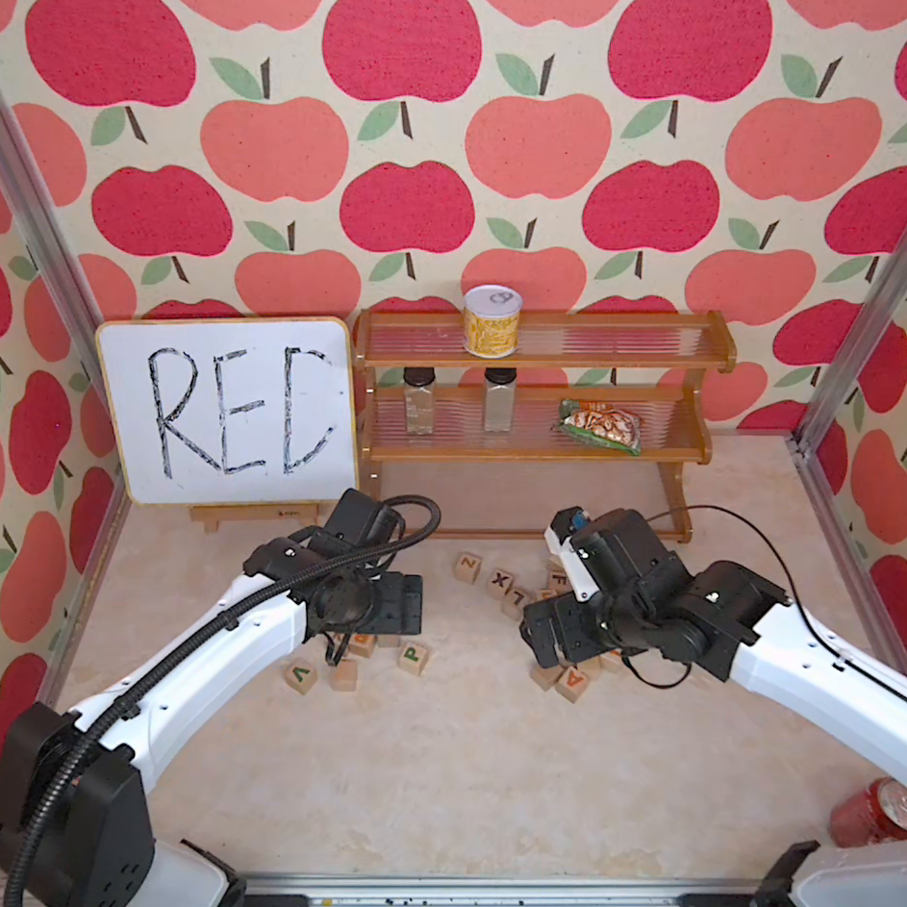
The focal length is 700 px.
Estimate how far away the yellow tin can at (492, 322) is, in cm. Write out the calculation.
True span ≈ 9.9 cm
Opposite edges: (492, 283), (492, 360)
Apparent span = 360 - 283 = 77 px
Depth = focal length · true span / apparent span = 700 · 9.9 / 77 = 90.0 cm
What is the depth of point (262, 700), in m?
0.92
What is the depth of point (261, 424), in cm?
101.6
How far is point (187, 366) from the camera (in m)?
0.98
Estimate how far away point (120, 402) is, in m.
1.00
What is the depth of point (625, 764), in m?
0.88
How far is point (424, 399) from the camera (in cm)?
96.2
